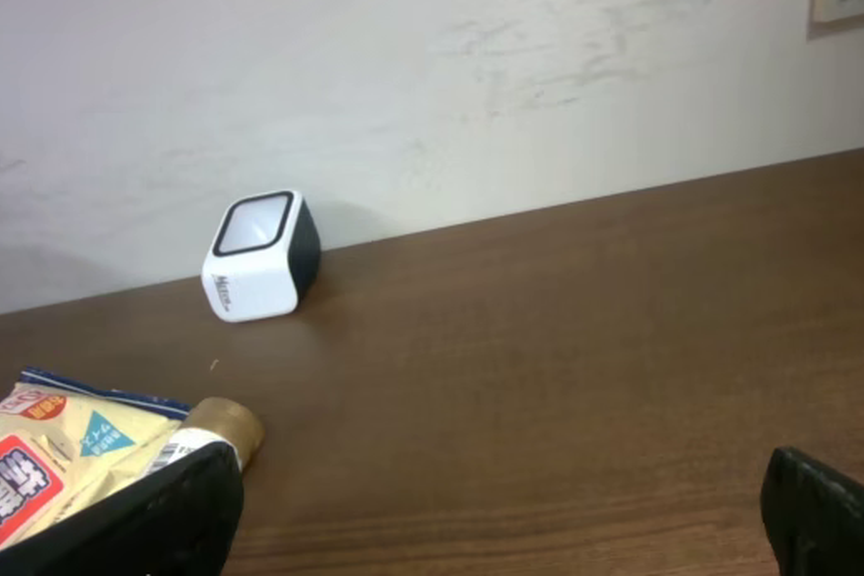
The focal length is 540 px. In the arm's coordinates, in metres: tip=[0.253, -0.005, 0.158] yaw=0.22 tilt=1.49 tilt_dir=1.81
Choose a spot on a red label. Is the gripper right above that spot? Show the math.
Red label: at (15, 478)
Going straight down, the gripper lands: below the picture
Offset right in the picture: about -0.282 m
Offset up in the picture: about 0.126 m
Picture right, in the arm's axes = (cos(yaw), sin(yaw)) = (cos(0.22), sin(0.22)) = (0.976, 0.218)
Picture up, in the arm's axes = (-sin(yaw), cos(yaw)) = (-0.218, 0.976)
Move = offset right * picture right + offset up * picture up = -0.282 * (0.976, 0.218) + 0.126 * (-0.218, 0.976) = (-0.303, 0.062) m
New position = tip + move = (0.253, -0.005) + (-0.303, 0.062) = (-0.050, 0.057) m
Length of the move = sqrt((-0.303)^2 + 0.062^2) = 0.309 m
Lined up (within 0.02 m)? 0.309 >= 0.02, so no
